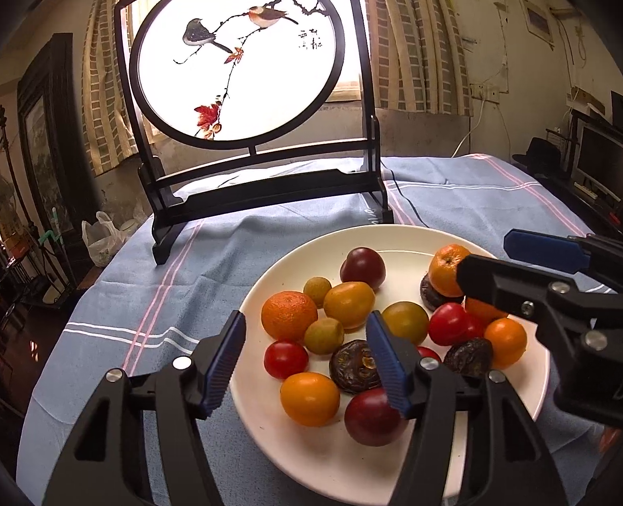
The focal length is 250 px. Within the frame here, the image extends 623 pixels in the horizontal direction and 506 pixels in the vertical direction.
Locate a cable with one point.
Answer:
(416, 212)

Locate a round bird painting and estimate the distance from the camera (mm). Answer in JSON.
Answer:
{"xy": [237, 65], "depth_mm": 239}

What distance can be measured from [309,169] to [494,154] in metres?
1.026

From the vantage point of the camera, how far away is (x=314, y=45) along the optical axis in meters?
0.240

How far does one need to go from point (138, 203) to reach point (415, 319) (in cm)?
129.0

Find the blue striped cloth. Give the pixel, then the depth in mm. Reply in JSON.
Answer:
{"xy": [130, 303], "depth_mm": 243}

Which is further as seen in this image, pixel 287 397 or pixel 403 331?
pixel 403 331

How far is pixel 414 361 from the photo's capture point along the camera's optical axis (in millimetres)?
78

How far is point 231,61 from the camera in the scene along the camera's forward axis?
234 mm

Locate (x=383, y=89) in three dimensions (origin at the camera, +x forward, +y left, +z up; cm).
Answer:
(71.5, -26.5, 59.0)

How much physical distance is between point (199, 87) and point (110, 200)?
1288mm

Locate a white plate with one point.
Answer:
(460, 240)

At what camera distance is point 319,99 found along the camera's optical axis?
0.286 meters

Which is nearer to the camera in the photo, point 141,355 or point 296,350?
point 296,350

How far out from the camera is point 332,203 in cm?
39.7

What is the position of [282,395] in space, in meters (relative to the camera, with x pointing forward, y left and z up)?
(0.130, 0.017, -0.086)

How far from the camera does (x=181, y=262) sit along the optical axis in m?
0.304

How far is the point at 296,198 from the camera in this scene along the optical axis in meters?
0.356

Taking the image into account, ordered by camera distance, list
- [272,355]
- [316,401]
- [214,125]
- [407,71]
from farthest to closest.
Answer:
[407,71], [214,125], [272,355], [316,401]

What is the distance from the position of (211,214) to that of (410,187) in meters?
0.348

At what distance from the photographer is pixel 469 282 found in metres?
0.085
